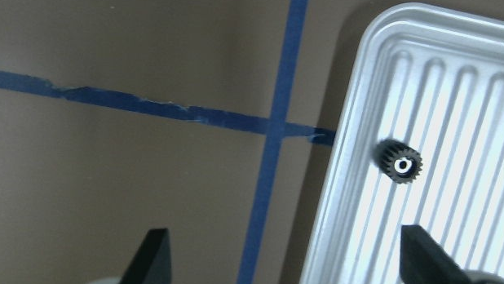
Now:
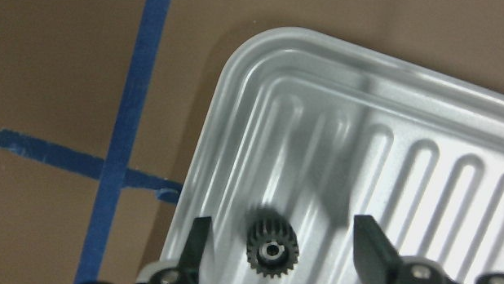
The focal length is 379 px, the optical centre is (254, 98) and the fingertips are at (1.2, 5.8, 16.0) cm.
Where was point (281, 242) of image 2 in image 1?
[410, 157]
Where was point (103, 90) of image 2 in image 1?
[264, 67]
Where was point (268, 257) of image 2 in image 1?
[401, 170]
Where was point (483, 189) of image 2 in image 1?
out of view
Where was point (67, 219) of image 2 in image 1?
[243, 167]
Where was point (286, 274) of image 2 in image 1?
[415, 179]
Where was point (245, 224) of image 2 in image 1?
[378, 151]
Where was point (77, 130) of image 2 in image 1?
[246, 99]
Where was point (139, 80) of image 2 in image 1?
[290, 56]
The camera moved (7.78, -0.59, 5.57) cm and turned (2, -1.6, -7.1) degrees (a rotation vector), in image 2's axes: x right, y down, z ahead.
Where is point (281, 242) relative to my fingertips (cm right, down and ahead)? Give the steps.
Same point in image 1: (410, 157)
Lens distortion: small
Without the rotation = (410, 157) rotated by (-2, 1.6, 7.1) degrees = (414, 191)
Parallax in x = 414 - 281 = 133 px
Pixels from centre = 414 - 254 = 160 px
Depth = (focal length * move right - pixels from centre * move ahead) / parallax = (379 * 7.78 - 160 * 5.57) / 133 = (2948.62 - 891.2) / 133 = 2057.42 / 133 = 15.5 cm
Right of the camera = (x - centre x) * depth / focal length = (281 - 254) * 15.5 / 379 = 1.1 cm
Down from the camera = (y - centre y) * depth / focal length = (242 - 98) * 15.5 / 379 = 5.9 cm
Offset = (right, down, depth) - fingertips = (1.1, 5.9, 15.5) - (1.2, 5.8, 16.0) = (-0.1, 0.1, -0.5) cm
Would the fingertips close on that exact spot? yes
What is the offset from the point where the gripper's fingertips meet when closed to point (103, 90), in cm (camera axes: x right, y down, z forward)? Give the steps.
Same point in image 1: (264, 67)
Lens distortion: small
Without the rotation = (264, 67) rotated by (-2, 1.6, 7.1) degrees = (277, 82)
Parallax in x = 277 - 103 = 174 px
Pixels from centre = 277 - 254 = 23 px
Depth = (focal length * move right - pixels from centre * move ahead) / parallax = (379 * 7.78 - 23 * 5.57) / 174 = (2948.62 - 128.11) / 174 = 2820.51 / 174 = 16.2 cm
Right of the camera = (x - centre x) * depth / focal length = (103 - 254) * 16.2 / 379 = -6.5 cm
Down from the camera = (y - centre y) * depth / focal length = (90 - 98) * 16.2 / 379 = -0.3 cm
Offset = (right, down, depth) - fingertips = (-6.5, -0.3, 16.2) - (1.2, 5.8, 16.0) = (-7.7, -6.1, 0.2) cm
Would the fingertips close on that exact spot? no
